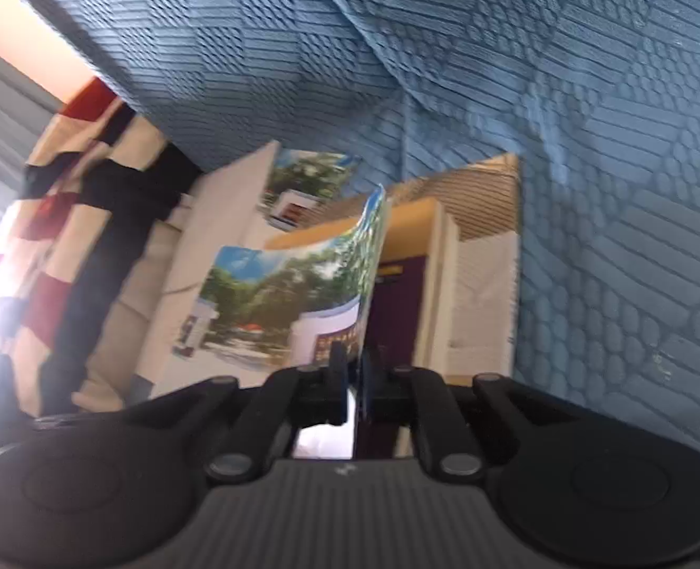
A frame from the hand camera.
the spot at <106, 389> camera range (mm):
439
the spot at <222, 198> to the spot at <106, 389> dist (mm):
305
the spot at <373, 153> vs the spot at <521, 531> farther:
spot at <373, 153>
depth to the spot at <35, 161> (mm):
570
the spot at <521, 156> z distance from camera (mm):
218
farther from viewpoint the spot at <222, 198> vs the spot at <161, 406>:
spot at <222, 198>
